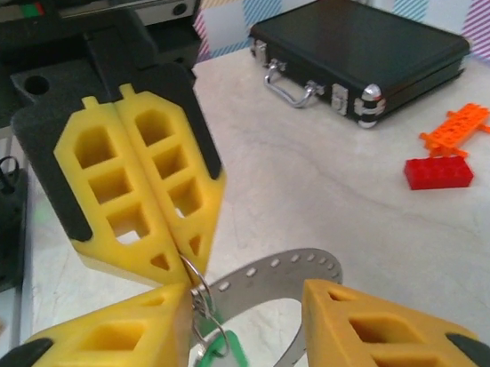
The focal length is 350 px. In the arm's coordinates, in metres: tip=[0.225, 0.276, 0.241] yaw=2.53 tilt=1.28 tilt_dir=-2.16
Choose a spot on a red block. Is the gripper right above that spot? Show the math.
Red block: at (438, 171)
Going straight down, the gripper lands: below the picture
Offset right in the picture ≈ 0.202 m
Offset up in the picture ≈ 0.237 m
Picture right, in the arm's axes = (cos(yaw), sin(yaw)) = (cos(2.53), sin(2.53)) = (-0.819, 0.574)
Picture up, in the arm's axes = (-sin(yaw), cos(yaw)) = (-0.574, -0.819)
Move = offset right × picture right + offset up × picture up = 0.202 × (-0.819, 0.574) + 0.237 × (-0.574, -0.819) = (-0.301, -0.078) m
Goal = tip + move = (0.225, 0.276) + (-0.301, -0.078) = (-0.076, 0.198) m
Distance to move = √((-0.301)² + (-0.078)²) = 0.311 m
Lined up (within 0.02 m)? 0.311 ≥ 0.02, so no
